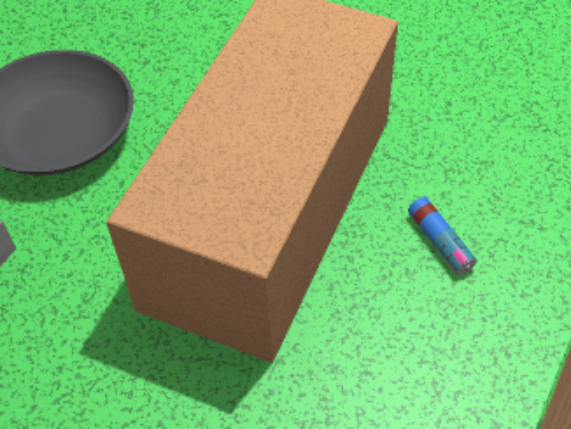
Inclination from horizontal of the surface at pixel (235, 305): 90°
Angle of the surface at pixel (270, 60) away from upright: 90°
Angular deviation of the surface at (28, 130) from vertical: 90°
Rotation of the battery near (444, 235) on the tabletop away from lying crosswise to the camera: 61°
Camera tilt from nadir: 35°
